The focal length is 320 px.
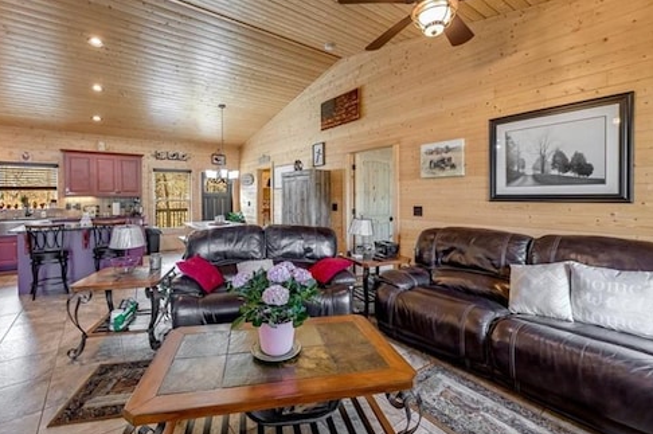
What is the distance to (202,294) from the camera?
2.85 meters

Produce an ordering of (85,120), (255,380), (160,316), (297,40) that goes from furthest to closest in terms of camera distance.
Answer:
(85,120)
(297,40)
(160,316)
(255,380)

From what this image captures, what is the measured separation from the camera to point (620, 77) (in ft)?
9.15

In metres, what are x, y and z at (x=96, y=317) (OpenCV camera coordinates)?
(-2.64, 1.14, 3.55)

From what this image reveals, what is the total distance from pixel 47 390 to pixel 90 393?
325mm

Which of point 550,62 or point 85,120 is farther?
point 85,120

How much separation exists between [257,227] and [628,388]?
10.3 ft

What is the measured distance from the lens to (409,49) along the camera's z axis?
14.0 feet

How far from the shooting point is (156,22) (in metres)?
3.67

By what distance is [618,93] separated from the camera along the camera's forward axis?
110 inches

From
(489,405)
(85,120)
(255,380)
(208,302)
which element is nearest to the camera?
(255,380)

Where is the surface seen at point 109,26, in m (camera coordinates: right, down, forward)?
(-2.66, -2.34, 3.63)

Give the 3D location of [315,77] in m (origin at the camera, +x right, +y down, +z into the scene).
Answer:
(-0.23, -2.55, 5.71)

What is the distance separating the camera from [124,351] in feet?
9.33

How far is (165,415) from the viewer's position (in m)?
1.33

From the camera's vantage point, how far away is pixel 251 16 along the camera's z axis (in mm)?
3651

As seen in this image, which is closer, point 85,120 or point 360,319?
point 360,319

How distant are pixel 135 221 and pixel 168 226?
1491mm

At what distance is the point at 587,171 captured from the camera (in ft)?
9.87

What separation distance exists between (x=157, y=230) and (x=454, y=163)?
20.9 feet

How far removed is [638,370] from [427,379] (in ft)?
3.91

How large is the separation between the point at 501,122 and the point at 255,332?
10.5ft

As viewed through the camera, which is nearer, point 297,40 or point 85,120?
point 297,40
